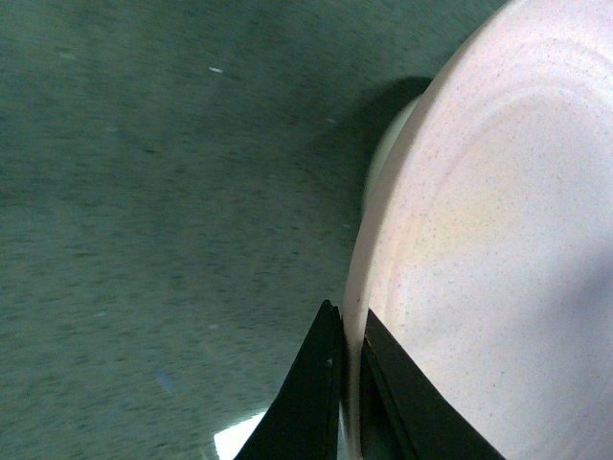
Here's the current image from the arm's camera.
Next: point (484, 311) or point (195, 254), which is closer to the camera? point (484, 311)
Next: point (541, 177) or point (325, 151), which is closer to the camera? point (541, 177)
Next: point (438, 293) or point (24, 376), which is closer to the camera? point (438, 293)
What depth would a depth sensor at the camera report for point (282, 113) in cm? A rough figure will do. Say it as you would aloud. twenty-seven centimetres
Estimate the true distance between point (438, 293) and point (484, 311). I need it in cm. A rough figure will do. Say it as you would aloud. two centimetres
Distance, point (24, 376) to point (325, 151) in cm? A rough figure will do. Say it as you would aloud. twenty-three centimetres
